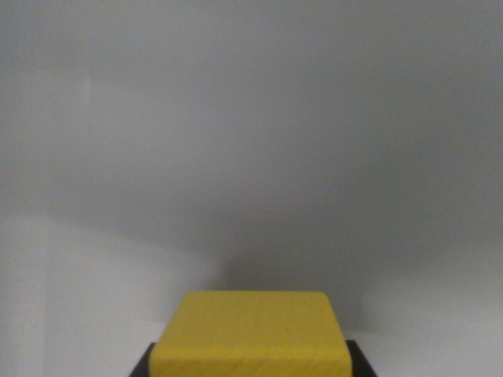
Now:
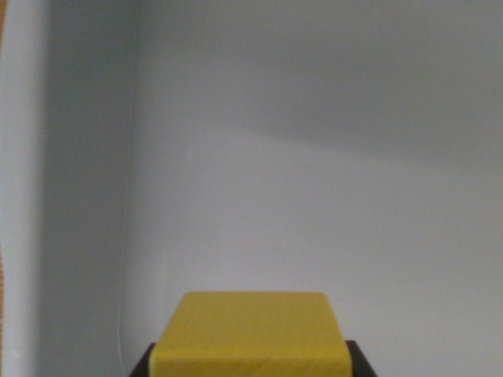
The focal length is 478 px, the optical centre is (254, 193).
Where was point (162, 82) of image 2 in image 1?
out of view
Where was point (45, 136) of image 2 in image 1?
out of view
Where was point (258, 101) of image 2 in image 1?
out of view
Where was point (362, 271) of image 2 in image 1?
[450, 337]
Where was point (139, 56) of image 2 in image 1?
out of view
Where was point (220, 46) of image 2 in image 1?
out of view
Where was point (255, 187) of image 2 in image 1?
[228, 159]
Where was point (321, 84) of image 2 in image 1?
out of view
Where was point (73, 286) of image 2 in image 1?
out of view
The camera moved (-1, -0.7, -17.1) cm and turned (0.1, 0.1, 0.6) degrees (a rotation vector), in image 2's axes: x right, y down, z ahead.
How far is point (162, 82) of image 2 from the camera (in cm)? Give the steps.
Match in image 1: out of view, so can't triangulate
Depth ≈ 32.1 cm
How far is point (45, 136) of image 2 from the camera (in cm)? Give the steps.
Match in image 1: out of view, so can't triangulate
Depth ≈ 22.6 cm
